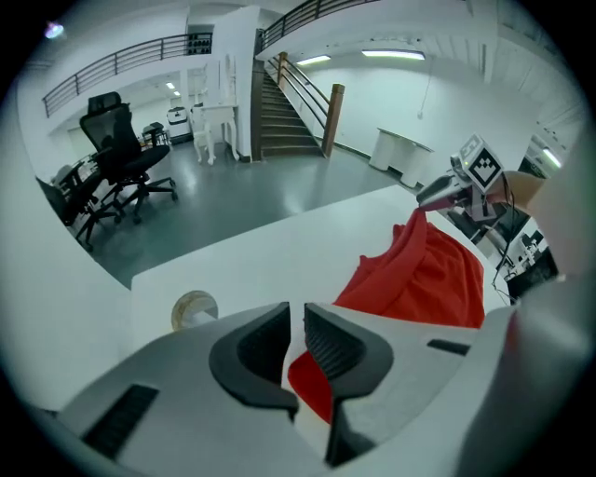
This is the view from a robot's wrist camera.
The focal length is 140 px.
Prompt: If I'm looking through this camera, how far away is the spot at (348, 277)? Reply in plain English.
Response: Somewhere near 0.186 m.

Prompt: What's the depth of the spot at (285, 150) in this frame? Reply in plain English.
Response: 2.075 m or so.

Prompt: Depth to the spot at (344, 252), please. Reply in plain English.
Response: Somewhere near 0.216 m.

Prompt: Could you check which is nearer to the camera, the spot at (229, 184) or the spot at (362, 246)? Reply in plain English.
Response: It looks like the spot at (362, 246) is nearer.

Prompt: Out of the spot at (323, 155) and the spot at (361, 204), which is closer in? Reply in plain English.
Response: Looks like the spot at (361, 204).

Prompt: Distance of the spot at (348, 277) relative to the spot at (344, 252)? Reply in plain English.
Response: ~0.044 m

